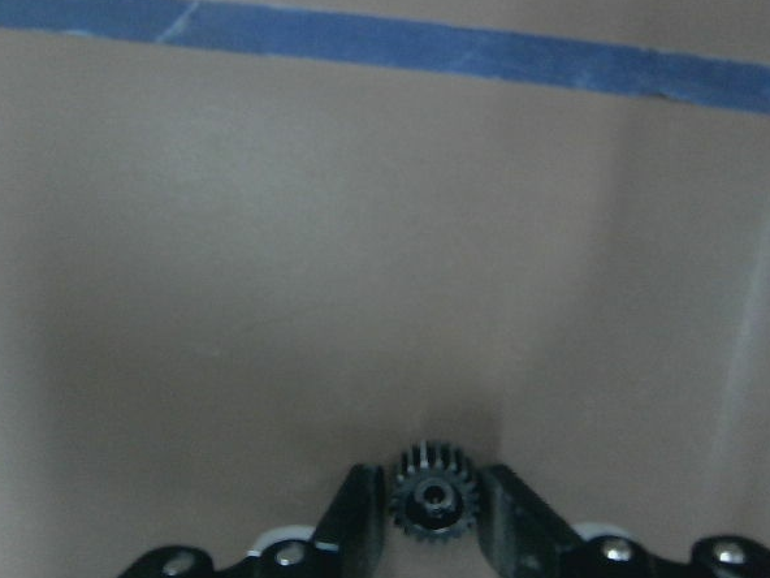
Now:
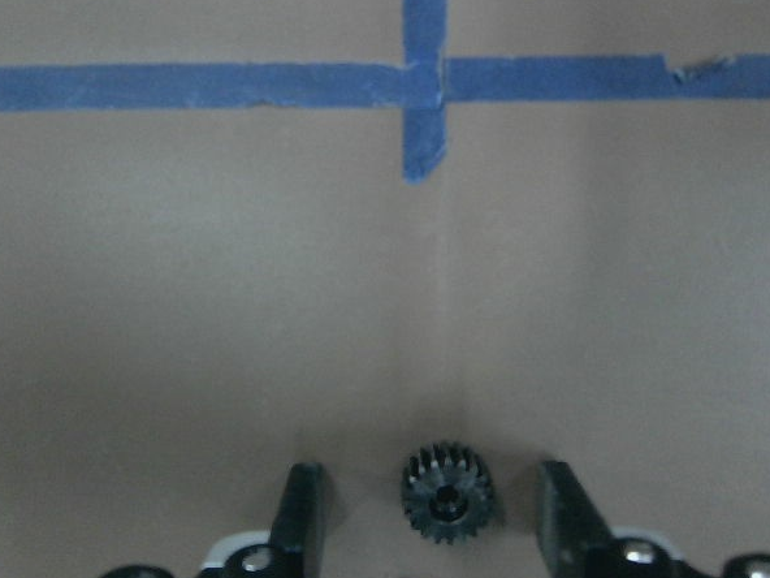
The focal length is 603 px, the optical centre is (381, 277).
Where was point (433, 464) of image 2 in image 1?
moved
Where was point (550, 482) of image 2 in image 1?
on the gripper
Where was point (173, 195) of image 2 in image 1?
[540, 178]
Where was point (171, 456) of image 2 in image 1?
[476, 440]
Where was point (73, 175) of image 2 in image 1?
[441, 142]
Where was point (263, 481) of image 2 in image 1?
[564, 477]
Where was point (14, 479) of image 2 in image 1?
[314, 441]
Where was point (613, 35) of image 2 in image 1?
out of view
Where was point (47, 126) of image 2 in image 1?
[425, 88]
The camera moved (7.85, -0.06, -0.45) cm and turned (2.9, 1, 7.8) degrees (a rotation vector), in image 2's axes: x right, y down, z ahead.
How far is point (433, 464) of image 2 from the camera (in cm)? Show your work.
Match in image 1: it moved, so can't triangulate
Depth ≈ 14.4 cm
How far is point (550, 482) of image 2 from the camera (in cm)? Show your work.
Match in image 1: it moves with the camera, so can't triangulate
Depth ≈ 14.2 cm
